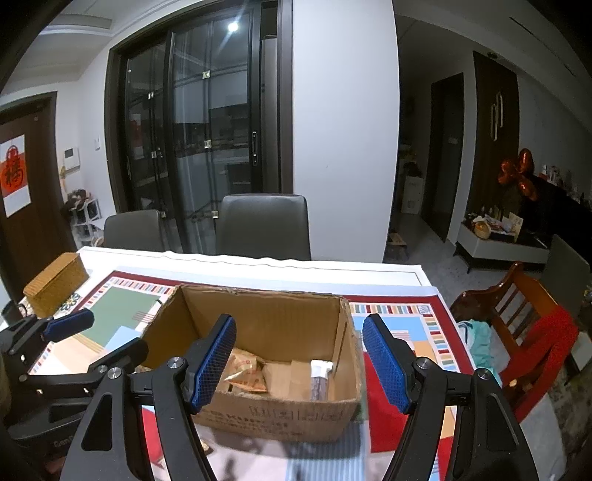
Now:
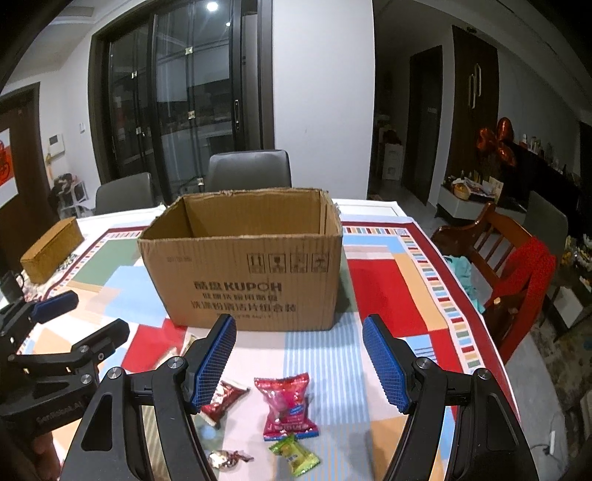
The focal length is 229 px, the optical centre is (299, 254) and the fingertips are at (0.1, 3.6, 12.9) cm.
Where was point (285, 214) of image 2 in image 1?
[299, 317]
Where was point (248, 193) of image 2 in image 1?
[255, 293]
